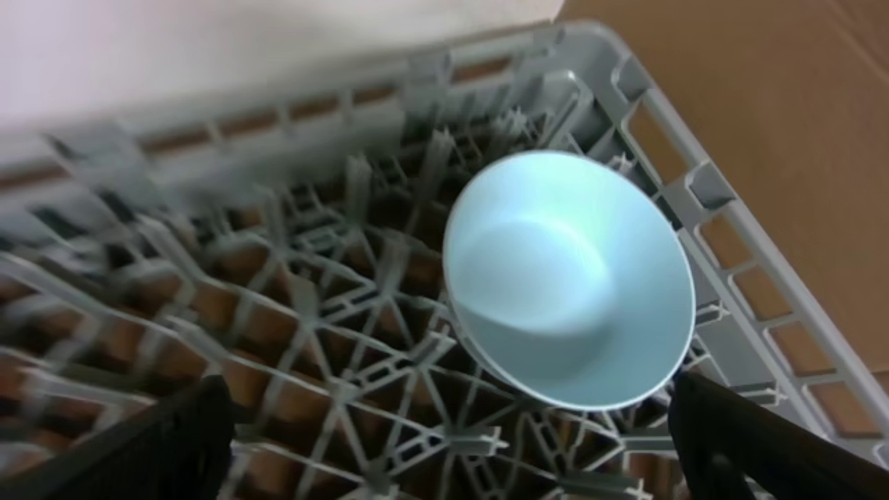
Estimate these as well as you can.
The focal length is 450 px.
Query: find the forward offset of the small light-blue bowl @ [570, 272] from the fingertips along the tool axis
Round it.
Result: 14 cm more.
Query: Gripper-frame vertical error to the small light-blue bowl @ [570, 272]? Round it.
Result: It's 4 cm down in the gripper's frame.
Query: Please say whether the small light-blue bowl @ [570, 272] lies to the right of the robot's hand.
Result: yes
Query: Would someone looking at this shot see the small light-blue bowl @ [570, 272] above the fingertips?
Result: Yes.
